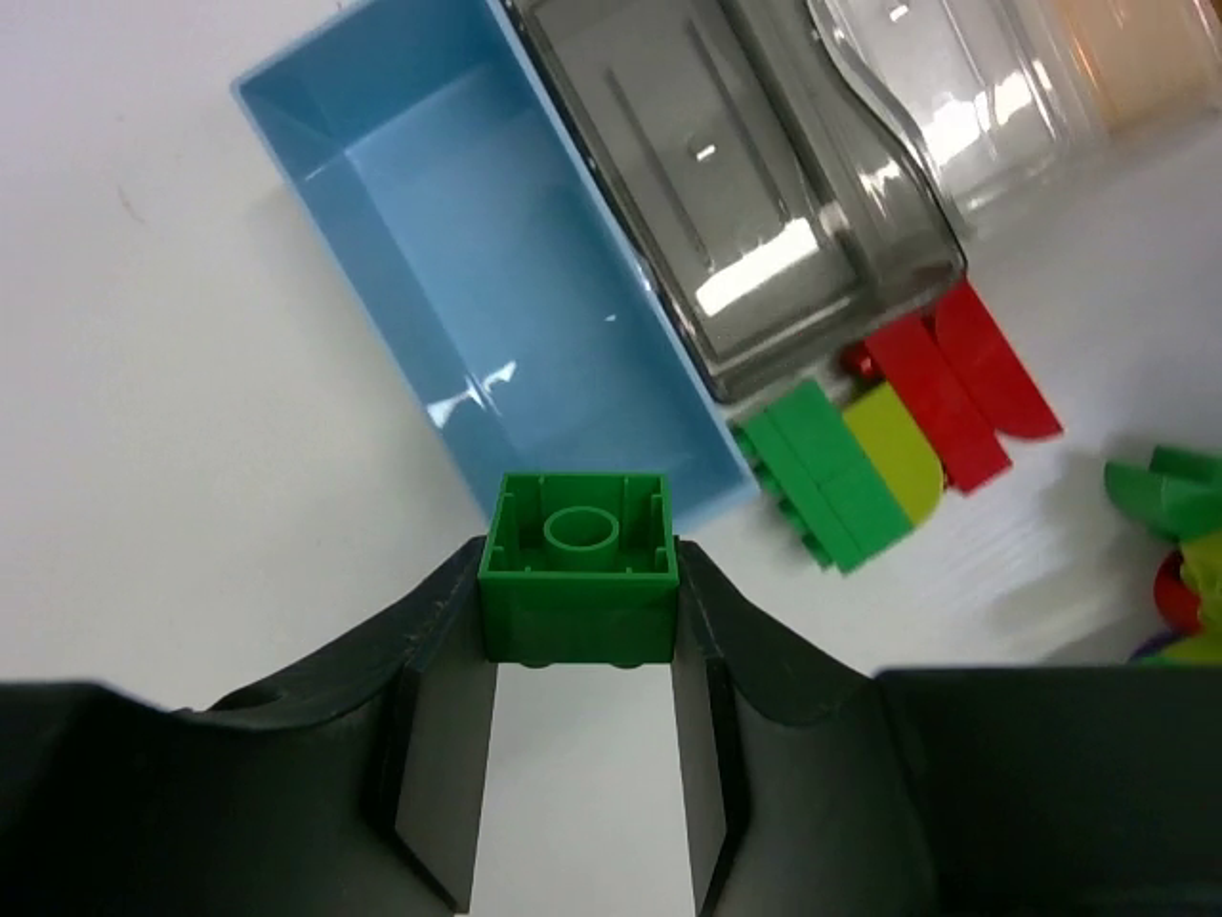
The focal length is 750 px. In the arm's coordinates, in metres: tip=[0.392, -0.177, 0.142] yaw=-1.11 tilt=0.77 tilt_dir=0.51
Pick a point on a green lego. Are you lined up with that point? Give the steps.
Green lego: at (579, 568)
Going straight down, the gripper lands at: (584, 552)
Offset right in the image ~ 0.001 m
Offset up in the image ~ 0.002 m
Image right, in the arm's axes = (cos(yaw), sin(yaw)) = (cos(-1.11), sin(-1.11)) = (0.445, -0.896)
Image up, in the arm's axes = (-sin(yaw), cos(yaw)) = (0.896, 0.445)
Move = offset right * image right + offset up * image up = 0.001 * (0.445, -0.896) + 0.002 * (0.896, 0.445) = (0.002, 0.000) m
New position = tip + move = (0.392, -0.177) + (0.002, 0.000) = (0.394, -0.177) m
Length of the move = sqrt(0.002**2 + 0.000**2) = 0.002 m
Lined up (within 0.02 m)? 0.002 < 0.02, so yes
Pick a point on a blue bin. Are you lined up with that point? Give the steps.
Blue bin: at (413, 128)
Going straight down, the gripper lands at: (584, 552)
Offset right in the image ~ -0.070 m
Offset up in the image ~ 0.123 m
Image right, in the arm's axes = (cos(yaw), sin(yaw)) = (cos(-1.11), sin(-1.11)) = (0.445, -0.896)
Image up, in the arm's axes = (-sin(yaw), cos(yaw)) = (0.896, 0.445)
Move = offset right * image right + offset up * image up = -0.070 * (0.445, -0.896) + 0.123 * (0.896, 0.445) = (0.079, 0.117) m
New position = tip + move = (0.392, -0.177) + (0.079, 0.117) = (0.471, -0.060) m
Length of the move = sqrt(0.079**2 + 0.117**2) = 0.141 m
Lined up (within 0.02 m)? 0.141 >= 0.02, so no
